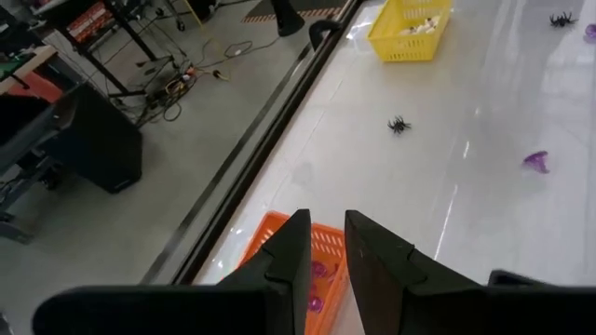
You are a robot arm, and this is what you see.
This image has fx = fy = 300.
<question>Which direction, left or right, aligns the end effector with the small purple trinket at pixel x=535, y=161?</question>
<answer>right</answer>
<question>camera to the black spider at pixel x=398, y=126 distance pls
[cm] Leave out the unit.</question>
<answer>42.9</answer>
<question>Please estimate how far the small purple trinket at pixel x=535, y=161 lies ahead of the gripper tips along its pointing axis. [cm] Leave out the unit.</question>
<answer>21.2</answer>
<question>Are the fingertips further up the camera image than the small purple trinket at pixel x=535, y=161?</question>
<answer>nope</answer>
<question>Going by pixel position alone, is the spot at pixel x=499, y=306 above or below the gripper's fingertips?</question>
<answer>below</answer>
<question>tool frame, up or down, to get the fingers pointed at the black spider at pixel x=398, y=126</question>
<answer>down</answer>
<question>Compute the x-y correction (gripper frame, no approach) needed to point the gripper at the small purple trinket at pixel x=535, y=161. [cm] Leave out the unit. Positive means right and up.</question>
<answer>(24.3, -4.6)</answer>
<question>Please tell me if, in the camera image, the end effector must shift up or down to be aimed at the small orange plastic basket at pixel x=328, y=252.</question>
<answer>down</answer>
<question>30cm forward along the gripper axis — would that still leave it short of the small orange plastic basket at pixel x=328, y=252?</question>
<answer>nope</answer>
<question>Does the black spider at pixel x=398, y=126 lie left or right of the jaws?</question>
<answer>right</answer>
